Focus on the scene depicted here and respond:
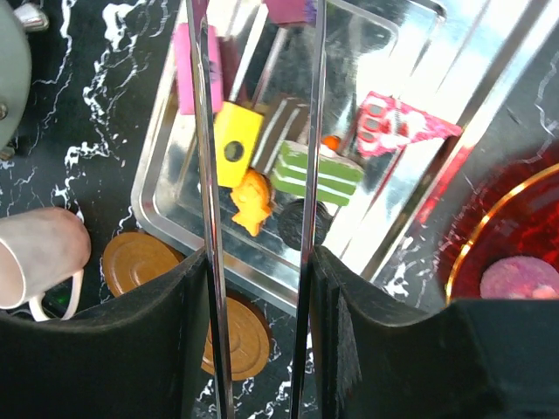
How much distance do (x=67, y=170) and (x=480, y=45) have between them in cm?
41.3

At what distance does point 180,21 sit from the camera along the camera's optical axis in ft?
0.94

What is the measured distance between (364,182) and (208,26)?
0.18 meters

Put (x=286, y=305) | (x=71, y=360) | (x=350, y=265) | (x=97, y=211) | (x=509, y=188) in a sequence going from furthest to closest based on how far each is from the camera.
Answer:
1. (x=97, y=211)
2. (x=286, y=305)
3. (x=350, y=265)
4. (x=509, y=188)
5. (x=71, y=360)

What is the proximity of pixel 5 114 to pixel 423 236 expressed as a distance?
0.40m

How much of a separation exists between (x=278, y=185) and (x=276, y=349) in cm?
20.3

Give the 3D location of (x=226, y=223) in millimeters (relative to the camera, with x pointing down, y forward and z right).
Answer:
(11, 341, -53)

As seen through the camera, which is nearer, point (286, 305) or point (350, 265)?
point (350, 265)

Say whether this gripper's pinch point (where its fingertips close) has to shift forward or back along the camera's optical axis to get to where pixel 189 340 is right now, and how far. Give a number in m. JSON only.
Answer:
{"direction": "back", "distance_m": 0.051}

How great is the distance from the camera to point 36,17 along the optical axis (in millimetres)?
319

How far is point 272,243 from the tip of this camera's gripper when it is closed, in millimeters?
184

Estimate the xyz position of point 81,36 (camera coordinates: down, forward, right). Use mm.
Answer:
(-171, 329, -192)

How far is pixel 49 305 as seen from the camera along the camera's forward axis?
1.515 ft

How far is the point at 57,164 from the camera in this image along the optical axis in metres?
0.38

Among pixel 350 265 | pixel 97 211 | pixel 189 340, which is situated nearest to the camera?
pixel 189 340

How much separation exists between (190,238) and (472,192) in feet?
0.86

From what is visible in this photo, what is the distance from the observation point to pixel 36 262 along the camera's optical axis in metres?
0.33

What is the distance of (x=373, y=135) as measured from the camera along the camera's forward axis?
0.24m

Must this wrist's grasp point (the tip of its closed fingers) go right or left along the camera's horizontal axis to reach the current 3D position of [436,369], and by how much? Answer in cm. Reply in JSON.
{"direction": "right", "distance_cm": 2.7}

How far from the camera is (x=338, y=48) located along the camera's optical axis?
26.7 centimetres

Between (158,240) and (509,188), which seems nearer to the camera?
(509,188)

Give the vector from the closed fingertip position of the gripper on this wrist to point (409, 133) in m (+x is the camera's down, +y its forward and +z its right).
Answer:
(-0.071, 0.088, 0.097)

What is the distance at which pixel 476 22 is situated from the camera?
23.8 centimetres

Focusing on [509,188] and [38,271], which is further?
[38,271]

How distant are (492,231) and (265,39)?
240mm

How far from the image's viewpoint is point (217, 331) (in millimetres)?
120

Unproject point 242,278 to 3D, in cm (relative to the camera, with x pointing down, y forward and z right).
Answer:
(6.6, 34.5, -3.8)
